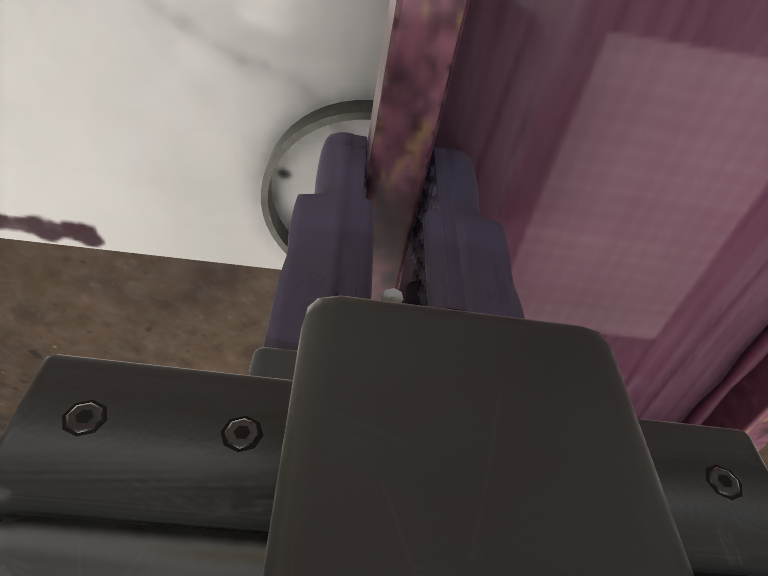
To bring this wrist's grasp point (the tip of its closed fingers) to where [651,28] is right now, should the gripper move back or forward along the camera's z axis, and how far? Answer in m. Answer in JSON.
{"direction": "back", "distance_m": 0.025}

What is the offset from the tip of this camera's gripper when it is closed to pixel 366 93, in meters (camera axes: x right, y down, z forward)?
(-0.008, -0.037, 0.037)

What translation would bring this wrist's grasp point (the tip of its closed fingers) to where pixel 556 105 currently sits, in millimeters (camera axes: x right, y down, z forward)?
(41, -18, -12)

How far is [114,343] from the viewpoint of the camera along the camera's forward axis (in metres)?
1.333

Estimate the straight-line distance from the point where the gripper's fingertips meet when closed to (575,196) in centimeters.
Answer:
5.2

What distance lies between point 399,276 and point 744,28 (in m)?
0.098

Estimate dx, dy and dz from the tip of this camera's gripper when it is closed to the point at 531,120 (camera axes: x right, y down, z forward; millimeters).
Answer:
(35, -15, -10)

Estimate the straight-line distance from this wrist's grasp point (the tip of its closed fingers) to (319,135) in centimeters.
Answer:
5.9

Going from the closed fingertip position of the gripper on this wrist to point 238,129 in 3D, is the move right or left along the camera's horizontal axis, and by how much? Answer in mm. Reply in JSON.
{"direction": "left", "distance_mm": 52}

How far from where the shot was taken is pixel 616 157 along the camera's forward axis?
0.504ft

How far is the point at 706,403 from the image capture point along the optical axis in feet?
0.730

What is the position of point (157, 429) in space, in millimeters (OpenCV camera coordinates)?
(-26, 16, 67)

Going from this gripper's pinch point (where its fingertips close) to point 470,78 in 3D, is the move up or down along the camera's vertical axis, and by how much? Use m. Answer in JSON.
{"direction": "up", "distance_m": 0.023}

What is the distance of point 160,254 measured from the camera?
0.788ft

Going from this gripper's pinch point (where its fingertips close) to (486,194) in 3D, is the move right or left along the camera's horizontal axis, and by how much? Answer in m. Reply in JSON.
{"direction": "right", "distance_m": 0.026}

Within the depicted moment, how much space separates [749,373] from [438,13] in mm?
174

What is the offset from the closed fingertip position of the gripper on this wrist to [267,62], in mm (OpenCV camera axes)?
(-39, -45, 30)

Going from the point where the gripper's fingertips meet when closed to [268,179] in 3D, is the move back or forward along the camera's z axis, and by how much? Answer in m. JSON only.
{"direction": "forward", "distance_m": 0.049}

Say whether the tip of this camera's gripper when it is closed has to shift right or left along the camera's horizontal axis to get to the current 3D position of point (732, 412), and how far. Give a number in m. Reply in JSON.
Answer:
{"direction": "right", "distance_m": 0.125}

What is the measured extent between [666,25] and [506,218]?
6.0cm
